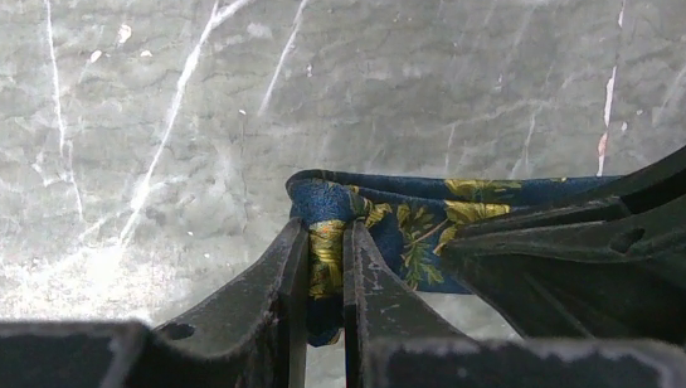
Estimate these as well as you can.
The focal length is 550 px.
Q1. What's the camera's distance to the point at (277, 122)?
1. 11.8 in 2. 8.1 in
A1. 2

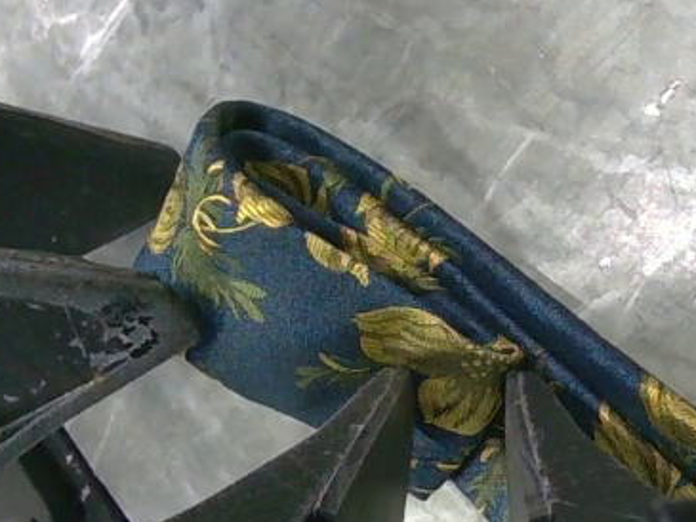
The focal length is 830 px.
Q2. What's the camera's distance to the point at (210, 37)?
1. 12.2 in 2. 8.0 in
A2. 2

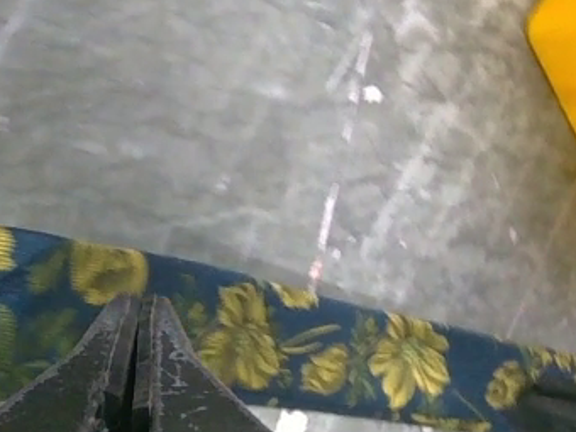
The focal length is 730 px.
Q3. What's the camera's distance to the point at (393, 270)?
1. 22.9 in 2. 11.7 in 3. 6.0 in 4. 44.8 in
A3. 2

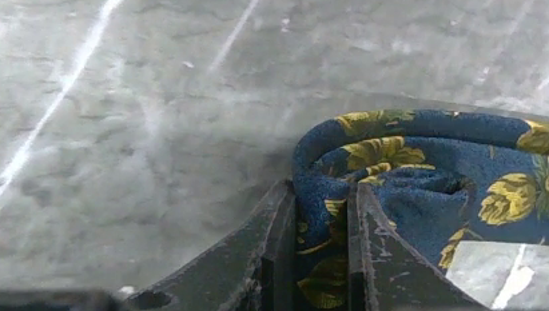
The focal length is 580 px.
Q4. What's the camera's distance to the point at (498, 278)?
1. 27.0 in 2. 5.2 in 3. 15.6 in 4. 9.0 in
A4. 4

